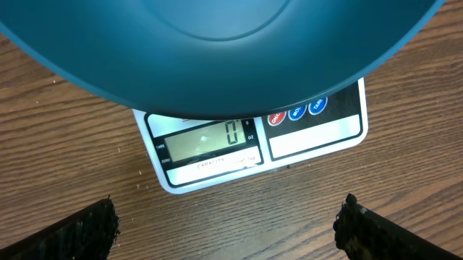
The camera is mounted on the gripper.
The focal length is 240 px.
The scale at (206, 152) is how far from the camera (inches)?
Maybe 6.3 in.
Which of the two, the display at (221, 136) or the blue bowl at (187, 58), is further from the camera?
The display, by depth.
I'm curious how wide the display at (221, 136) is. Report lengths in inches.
That'd be about 0.7 in.
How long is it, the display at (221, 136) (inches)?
It measures roughly 2.0 in.
